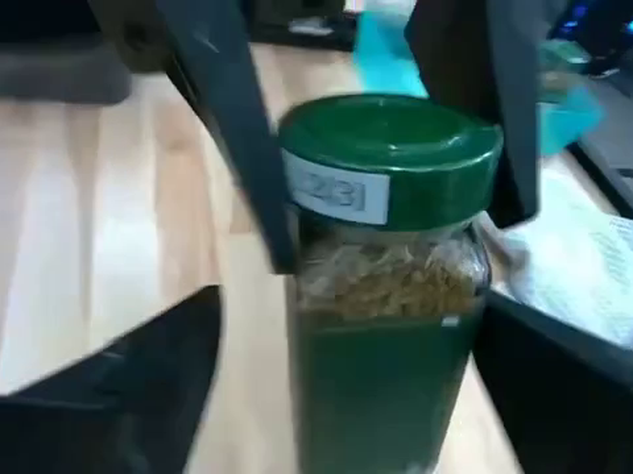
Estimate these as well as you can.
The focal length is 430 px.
**Tell which is farther away: the surface at (38, 169) or the surface at (620, 104).**
the surface at (620, 104)

**From where this photo was taken, how far away is the surface at (492, 242)?**
roughly 404 millimetres

**How much extra distance from the camera does the surface at (27, 109) have compared with the surface at (224, 291)?**
roughly 58 millimetres

**What's the distance from my viewpoint to the surface at (313, 221)?**
roughly 80 millimetres

